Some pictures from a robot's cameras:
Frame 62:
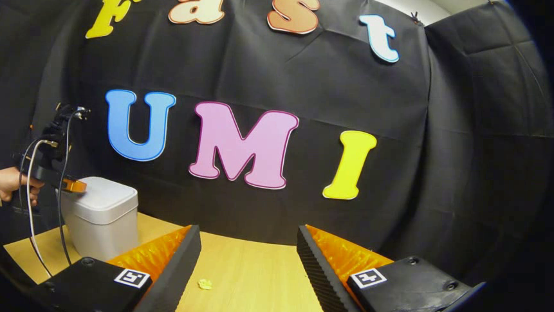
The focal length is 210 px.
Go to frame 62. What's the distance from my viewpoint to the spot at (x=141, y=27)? The spot at (x=141, y=27) sits about 57.0 cm away.
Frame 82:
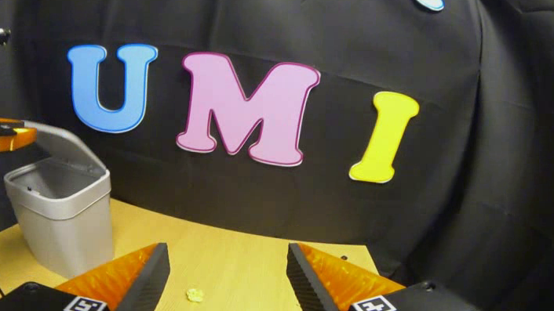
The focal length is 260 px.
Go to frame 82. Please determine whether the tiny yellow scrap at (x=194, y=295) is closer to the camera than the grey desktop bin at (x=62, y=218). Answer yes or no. No
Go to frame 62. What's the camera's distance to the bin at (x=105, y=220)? It's 35.7 cm away.
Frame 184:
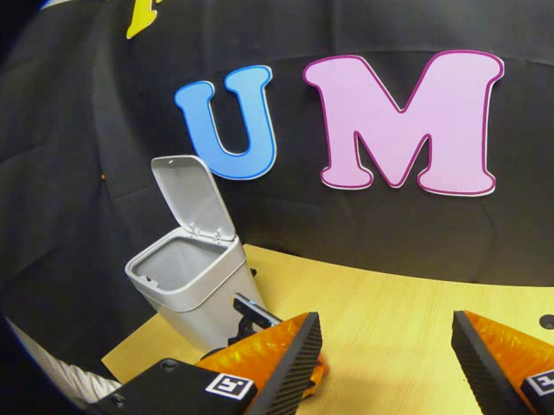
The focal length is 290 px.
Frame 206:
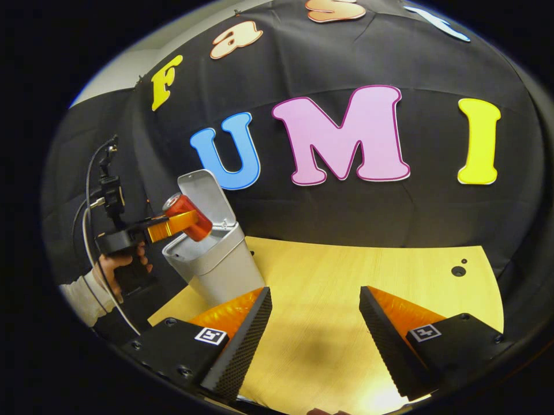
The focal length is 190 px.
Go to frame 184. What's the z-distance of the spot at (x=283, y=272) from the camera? Depth: 84.6 cm.
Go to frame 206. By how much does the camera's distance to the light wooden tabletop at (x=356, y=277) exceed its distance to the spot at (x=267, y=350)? Just about 17.0 cm.
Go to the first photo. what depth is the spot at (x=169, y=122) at That's 69.1 cm.
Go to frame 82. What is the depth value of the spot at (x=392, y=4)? Approximately 57.7 cm.
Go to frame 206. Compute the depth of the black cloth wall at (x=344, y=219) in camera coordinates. 59.8 cm.
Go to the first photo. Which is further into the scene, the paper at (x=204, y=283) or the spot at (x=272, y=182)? The spot at (x=272, y=182) is more distant.
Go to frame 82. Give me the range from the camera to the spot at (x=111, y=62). Looks like 59.5 cm.
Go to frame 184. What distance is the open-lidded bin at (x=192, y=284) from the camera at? Close to 44.8 cm.
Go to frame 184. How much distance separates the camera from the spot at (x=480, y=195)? Depth: 42.3 cm.
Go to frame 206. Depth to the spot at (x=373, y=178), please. 46.2 cm or so.
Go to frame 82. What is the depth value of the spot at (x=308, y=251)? 13.6 cm from the camera.
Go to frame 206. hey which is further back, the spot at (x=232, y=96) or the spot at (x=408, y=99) The spot at (x=232, y=96) is the farther one.
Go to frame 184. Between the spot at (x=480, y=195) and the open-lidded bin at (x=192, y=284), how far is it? Close to 55.5 cm.
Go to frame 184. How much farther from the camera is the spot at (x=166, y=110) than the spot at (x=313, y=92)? The spot at (x=166, y=110) sits 29.3 cm further back.
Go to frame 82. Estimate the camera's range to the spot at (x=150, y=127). 68.3 cm from the camera.
